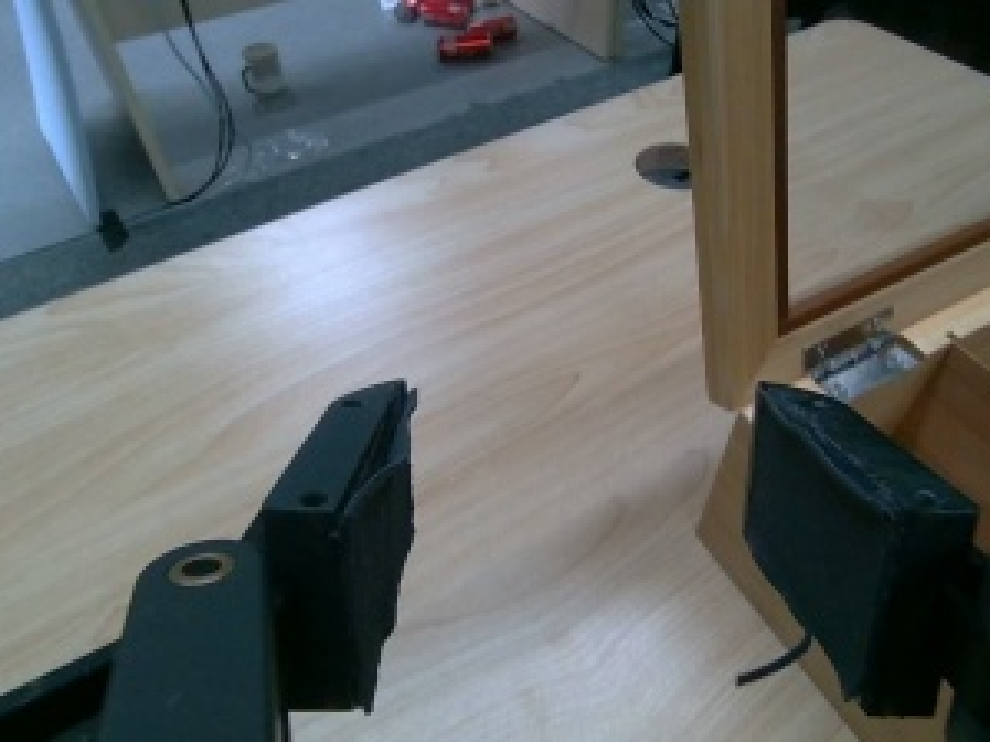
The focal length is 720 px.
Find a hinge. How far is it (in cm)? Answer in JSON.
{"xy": [862, 356], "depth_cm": 22.6}
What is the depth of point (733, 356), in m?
0.209
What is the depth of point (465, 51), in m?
1.934
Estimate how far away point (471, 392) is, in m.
0.315
